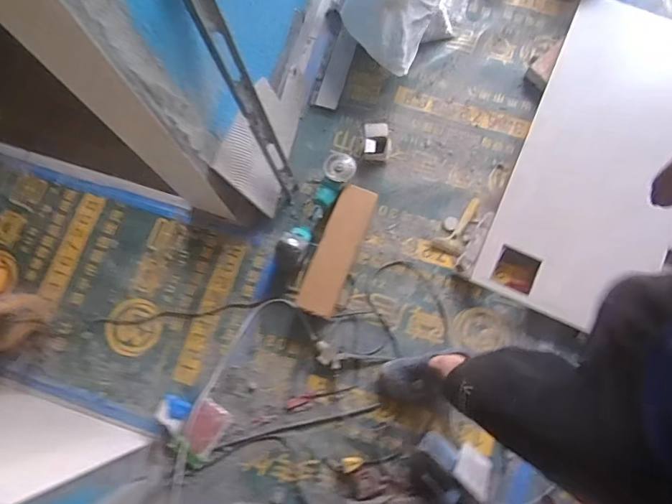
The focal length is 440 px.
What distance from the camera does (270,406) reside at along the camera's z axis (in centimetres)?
127.3

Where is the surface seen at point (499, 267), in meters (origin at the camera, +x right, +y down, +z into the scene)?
(0.494, 0.047, 1.342)

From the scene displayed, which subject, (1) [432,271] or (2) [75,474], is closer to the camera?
(2) [75,474]

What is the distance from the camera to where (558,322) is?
1.285 metres

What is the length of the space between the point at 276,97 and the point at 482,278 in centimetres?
81.1

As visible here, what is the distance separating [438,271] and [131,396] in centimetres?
97.0

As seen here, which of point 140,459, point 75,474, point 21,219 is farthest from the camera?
point 21,219

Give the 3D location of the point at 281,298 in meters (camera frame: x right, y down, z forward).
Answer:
(-0.164, 0.140, 1.342)

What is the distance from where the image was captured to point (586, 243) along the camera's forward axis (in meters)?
1.409

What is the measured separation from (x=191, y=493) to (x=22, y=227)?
37.49 inches

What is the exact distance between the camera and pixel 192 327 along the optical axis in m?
1.321

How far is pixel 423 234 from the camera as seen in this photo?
1.379 metres

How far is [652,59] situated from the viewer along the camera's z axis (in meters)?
1.487

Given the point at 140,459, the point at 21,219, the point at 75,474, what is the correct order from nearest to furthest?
the point at 75,474, the point at 140,459, the point at 21,219

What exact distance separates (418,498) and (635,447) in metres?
0.754

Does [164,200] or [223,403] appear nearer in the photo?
[223,403]

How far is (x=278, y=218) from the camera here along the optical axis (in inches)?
54.56

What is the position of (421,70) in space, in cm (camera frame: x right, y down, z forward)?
(28.4, -60.8, 148.1)

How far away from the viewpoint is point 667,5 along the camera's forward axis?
1.592 meters

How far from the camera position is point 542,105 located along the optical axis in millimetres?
1477

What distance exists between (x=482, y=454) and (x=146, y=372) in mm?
971

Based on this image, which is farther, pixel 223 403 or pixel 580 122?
pixel 580 122

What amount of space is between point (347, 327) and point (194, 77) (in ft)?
2.547
